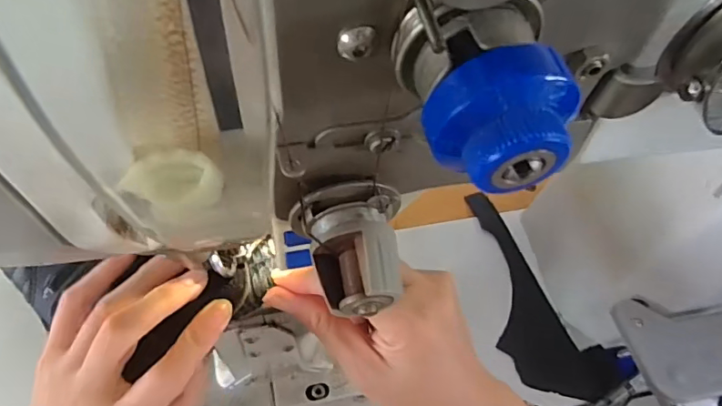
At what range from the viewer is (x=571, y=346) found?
0.448 meters

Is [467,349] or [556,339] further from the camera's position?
[556,339]

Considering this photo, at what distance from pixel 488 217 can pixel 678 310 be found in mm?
177

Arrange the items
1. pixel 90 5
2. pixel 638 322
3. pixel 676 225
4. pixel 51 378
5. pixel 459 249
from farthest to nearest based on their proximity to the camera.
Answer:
pixel 459 249, pixel 638 322, pixel 676 225, pixel 51 378, pixel 90 5

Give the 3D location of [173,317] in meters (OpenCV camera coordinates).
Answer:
(-0.087, 0.053, 0.230)

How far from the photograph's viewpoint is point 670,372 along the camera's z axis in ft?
1.106

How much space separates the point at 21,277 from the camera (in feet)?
0.891

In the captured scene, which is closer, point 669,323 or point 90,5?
point 90,5

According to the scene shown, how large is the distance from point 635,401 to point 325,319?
1.063ft

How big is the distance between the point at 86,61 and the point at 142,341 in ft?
0.571

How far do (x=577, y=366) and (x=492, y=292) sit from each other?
9.0cm

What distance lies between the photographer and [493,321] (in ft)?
1.505

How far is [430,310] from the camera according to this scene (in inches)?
8.70

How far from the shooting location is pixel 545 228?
48.8 cm

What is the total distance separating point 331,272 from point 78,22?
7.5 cm

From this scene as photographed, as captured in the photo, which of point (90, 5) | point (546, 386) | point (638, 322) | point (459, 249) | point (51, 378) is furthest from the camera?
point (459, 249)

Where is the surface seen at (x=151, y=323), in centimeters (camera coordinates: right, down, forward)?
(-9.4, 5.4, 22.1)

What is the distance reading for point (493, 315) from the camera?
462mm

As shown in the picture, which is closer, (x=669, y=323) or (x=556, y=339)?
(x=669, y=323)

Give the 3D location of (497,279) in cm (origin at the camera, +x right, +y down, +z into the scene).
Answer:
(12.5, 7.1, 47.8)

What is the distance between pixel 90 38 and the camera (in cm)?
7.9

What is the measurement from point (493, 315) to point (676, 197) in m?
0.199

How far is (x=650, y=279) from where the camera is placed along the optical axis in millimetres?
360
